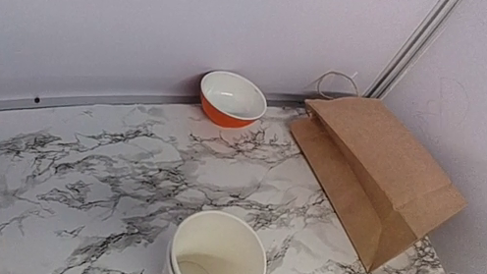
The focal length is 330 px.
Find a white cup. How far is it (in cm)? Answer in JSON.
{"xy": [215, 268], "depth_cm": 36.9}
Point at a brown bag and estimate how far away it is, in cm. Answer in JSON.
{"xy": [390, 193], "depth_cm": 44.8}
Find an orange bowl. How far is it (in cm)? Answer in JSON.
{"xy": [233, 101], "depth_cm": 57.7}
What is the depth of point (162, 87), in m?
0.56
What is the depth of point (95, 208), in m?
0.40
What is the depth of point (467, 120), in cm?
55.9
